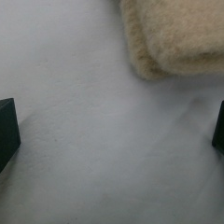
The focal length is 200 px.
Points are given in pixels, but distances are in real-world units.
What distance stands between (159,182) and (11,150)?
0.215 feet

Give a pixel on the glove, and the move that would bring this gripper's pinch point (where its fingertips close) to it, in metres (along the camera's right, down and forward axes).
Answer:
[209, 35], offset (0.037, -0.024, -0.029)

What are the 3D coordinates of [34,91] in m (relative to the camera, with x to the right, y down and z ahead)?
(-0.041, -0.011, 0.105)

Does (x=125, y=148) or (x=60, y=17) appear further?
(x=60, y=17)

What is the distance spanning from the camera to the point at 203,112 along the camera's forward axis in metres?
0.11

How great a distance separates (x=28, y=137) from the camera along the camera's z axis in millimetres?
96

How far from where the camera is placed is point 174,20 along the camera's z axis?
0.267ft

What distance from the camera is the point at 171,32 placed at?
8.1 centimetres

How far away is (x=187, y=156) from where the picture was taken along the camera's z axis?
0.10 meters

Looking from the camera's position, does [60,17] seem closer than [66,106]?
No

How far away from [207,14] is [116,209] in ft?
0.29

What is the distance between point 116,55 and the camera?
0.387 ft

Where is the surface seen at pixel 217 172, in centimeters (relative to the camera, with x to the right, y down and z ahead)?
(4.9, 2.8, 9.5)

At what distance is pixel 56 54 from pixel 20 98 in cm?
3.3

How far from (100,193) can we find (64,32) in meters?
0.09

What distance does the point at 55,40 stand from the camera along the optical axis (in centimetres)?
12.0

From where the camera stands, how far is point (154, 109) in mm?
106
